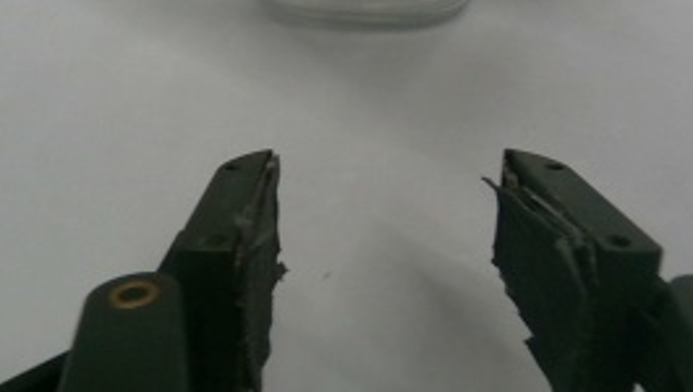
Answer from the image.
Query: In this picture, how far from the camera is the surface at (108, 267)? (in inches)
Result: Approximately 5.2 in.
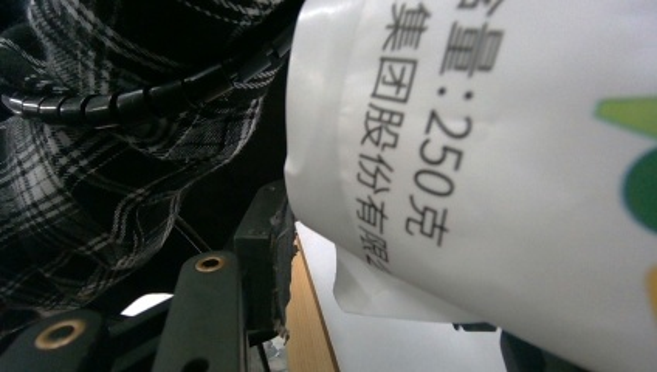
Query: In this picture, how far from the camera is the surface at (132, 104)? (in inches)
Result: Approximately 4.8 in.
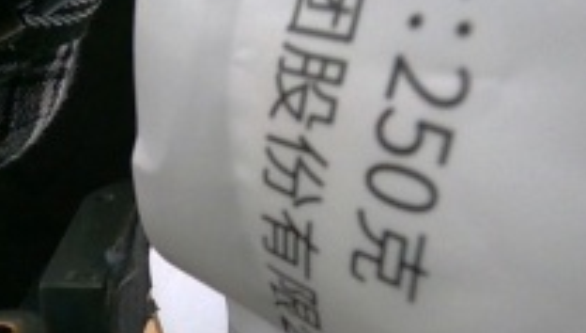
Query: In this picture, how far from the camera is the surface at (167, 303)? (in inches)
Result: Approximately 13.5 in.
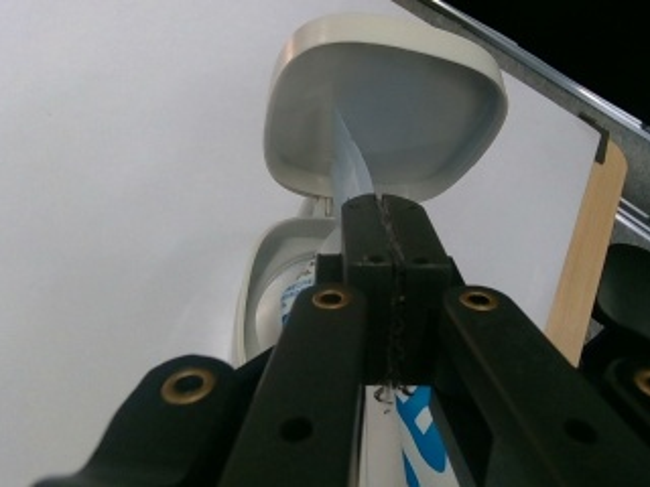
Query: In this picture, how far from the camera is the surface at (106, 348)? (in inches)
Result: Approximately 9.3 in.
